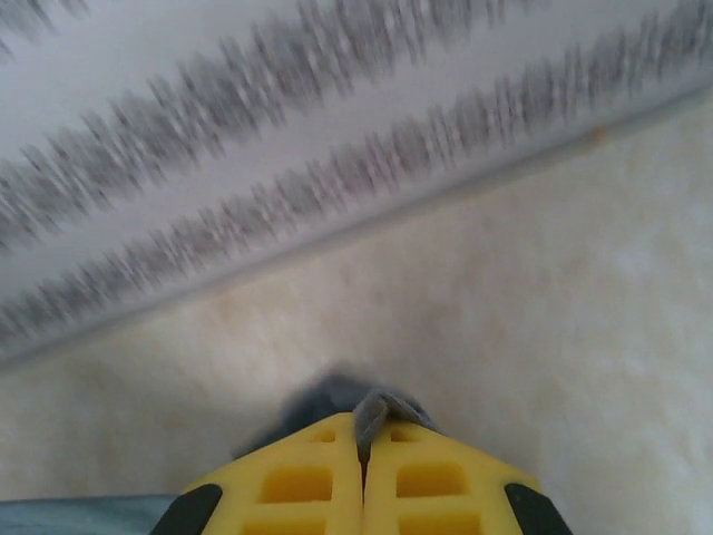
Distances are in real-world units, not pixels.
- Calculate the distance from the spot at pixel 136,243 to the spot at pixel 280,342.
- 179 millimetres
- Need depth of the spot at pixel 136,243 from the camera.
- 446 millimetres
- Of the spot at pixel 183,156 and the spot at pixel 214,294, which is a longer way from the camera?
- the spot at pixel 214,294
